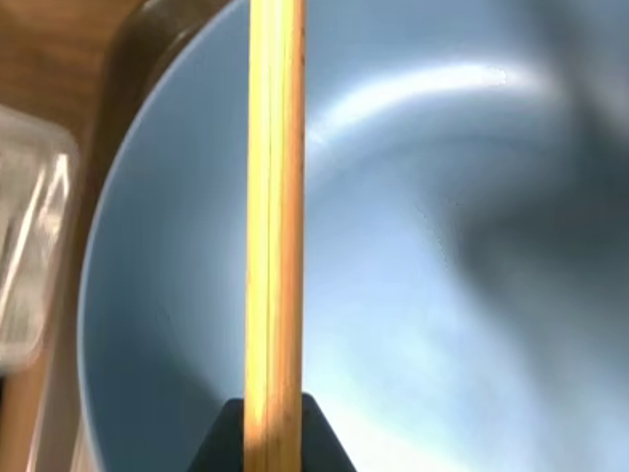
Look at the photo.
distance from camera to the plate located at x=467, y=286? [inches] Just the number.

6.3

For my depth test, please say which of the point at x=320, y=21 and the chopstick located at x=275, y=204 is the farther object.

point at x=320, y=21

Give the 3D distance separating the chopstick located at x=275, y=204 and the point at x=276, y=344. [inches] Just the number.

0.7

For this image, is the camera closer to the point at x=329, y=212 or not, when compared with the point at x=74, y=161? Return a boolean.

true

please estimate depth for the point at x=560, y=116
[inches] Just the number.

6.1

